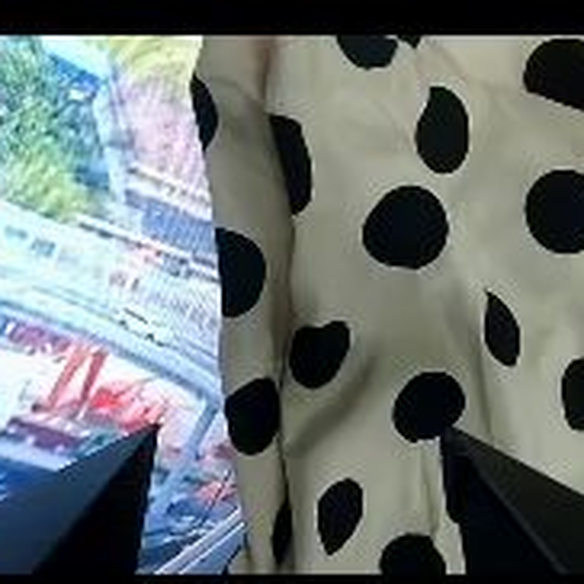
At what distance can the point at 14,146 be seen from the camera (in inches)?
8.48

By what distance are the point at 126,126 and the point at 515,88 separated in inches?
5.50

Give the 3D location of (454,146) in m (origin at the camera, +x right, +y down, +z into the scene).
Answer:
(0.057, -0.051, 0.273)

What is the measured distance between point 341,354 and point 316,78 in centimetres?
9.4

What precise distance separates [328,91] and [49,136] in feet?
0.284

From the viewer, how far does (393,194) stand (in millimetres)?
265

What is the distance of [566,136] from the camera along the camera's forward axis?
28.4 cm

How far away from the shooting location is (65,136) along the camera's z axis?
0.220m

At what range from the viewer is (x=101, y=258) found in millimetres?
236

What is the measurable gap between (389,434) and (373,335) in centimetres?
3.7

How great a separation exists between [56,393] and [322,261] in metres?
0.097

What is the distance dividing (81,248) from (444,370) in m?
0.134

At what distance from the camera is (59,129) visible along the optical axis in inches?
8.63

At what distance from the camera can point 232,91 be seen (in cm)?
23.4

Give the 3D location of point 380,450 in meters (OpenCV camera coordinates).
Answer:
(0.032, 0.057, 0.276)

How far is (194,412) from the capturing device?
264 mm

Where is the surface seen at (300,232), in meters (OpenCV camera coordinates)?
(0.003, -0.020, 0.256)

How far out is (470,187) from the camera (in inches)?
10.95
